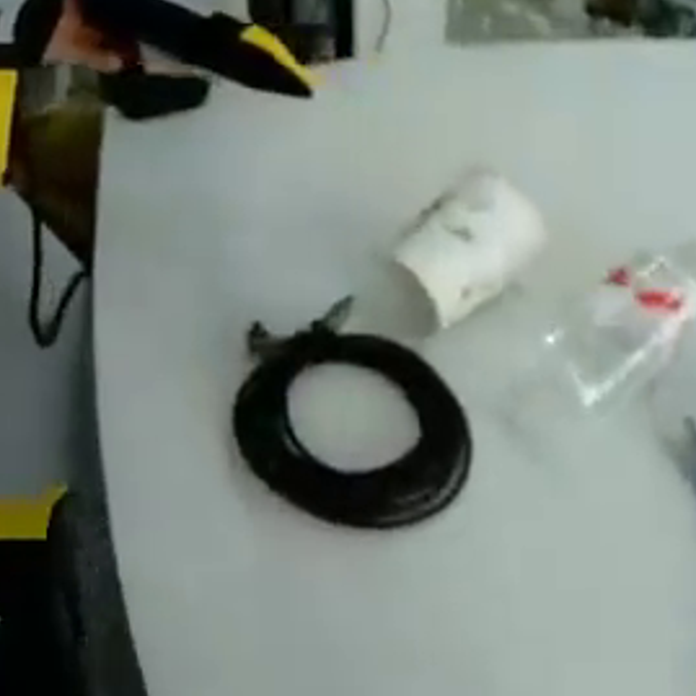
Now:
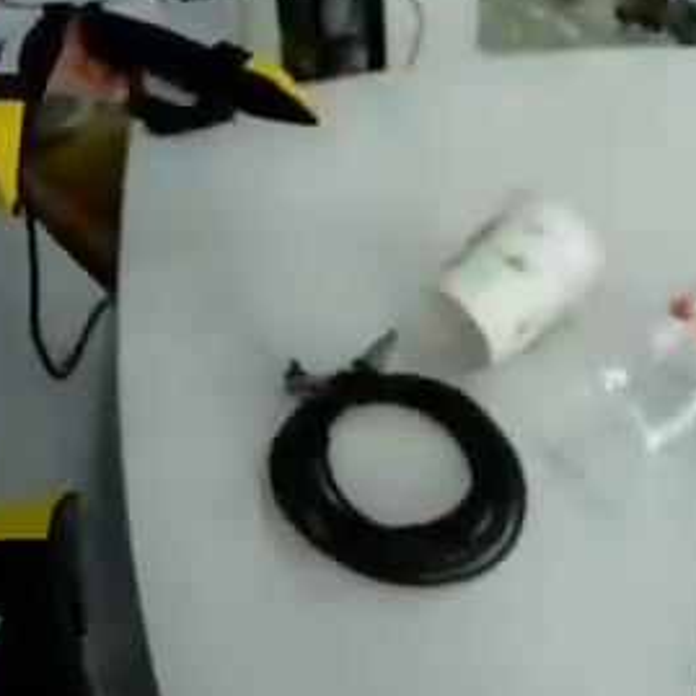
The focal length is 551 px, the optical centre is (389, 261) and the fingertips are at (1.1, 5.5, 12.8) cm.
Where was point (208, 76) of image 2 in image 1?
[204, 46]
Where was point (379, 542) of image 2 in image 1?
[335, 487]
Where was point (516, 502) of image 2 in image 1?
[462, 452]
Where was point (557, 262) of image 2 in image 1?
[502, 234]
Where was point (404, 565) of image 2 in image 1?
[359, 508]
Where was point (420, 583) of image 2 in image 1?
[374, 525]
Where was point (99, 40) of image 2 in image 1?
[96, 9]
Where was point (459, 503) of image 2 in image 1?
[409, 451]
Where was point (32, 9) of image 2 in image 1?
out of view
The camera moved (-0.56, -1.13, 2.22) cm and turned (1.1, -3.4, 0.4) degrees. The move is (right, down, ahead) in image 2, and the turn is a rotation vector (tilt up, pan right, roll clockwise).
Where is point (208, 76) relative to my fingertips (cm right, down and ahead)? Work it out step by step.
Same point in image 1: (204, 46)
Lens distortion: too large to triangulate
Depth by eye ≈ 25.8 cm
Right of the camera ≈ -9.2 cm
Down from the camera ≈ -9.4 cm
Offset = (right, down, depth) - fingertips = (-9.2, -9.4, 25.8) - (1.1, 5.5, 12.8) = (-10.3, -14.9, 13.0) cm
If I closed now, would that point be between the fingertips? no
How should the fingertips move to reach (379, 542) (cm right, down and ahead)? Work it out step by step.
Same point in image 1: (335, 487)
Lens distortion: too large to triangulate
Depth by eye ≈ 20.0 cm
Right of the camera ≈ -0.4 cm
Down from the camera ≈ 11.2 cm
Offset = (right, down, depth) - fingertips = (-0.4, 11.2, 20.0) - (1.1, 5.5, 12.8) = (-1.5, 5.7, 7.2) cm
If I closed now, would that point be between the fingertips? no
